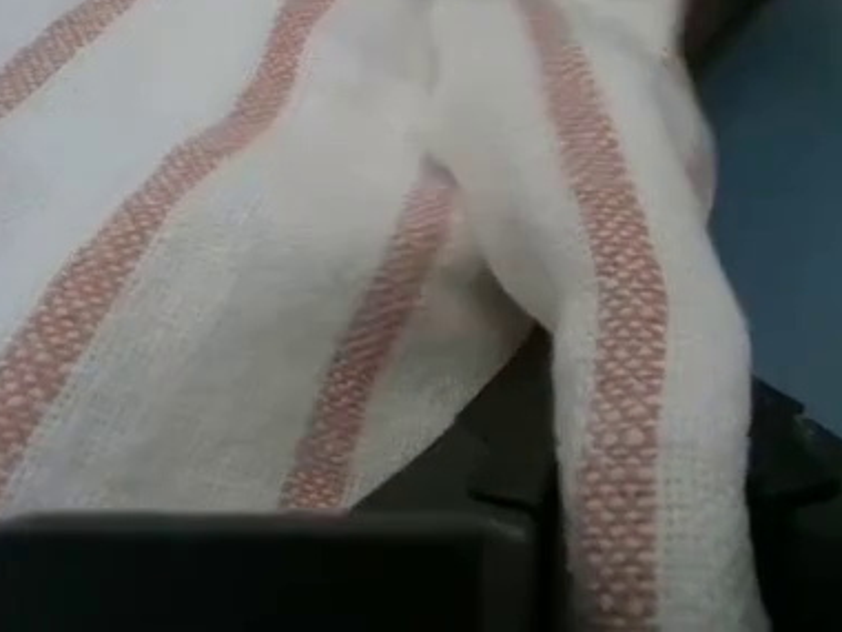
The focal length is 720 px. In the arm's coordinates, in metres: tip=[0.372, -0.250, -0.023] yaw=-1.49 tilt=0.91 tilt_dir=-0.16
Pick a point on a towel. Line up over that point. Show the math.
Towel: pixel (231, 174)
Spot straight below the gripper: (597, 367)
Gap right in the image ~ -0.056 m
Gap up in the image ~ 0.019 m
Image right, in the arm's axes = (cos(yaw), sin(yaw)) = (cos(-1.49), sin(-1.49)) = (0.081, -0.997)
Image up, in the arm's axes = (-sin(yaw), cos(yaw)) = (0.997, 0.081)
Move = gap right * image right + gap up * image up = -0.056 * (0.081, -0.997) + 0.019 * (0.997, 0.081) = (0.014, 0.057) m
New position = tip + move = (0.372, -0.250) + (0.014, 0.057) = (0.386, -0.193) m
Distance to move = sqrt(0.014**2 + 0.057**2) = 0.059 m
Lined up before moving (within 0.02 m)? 0.059 >= 0.02, so no
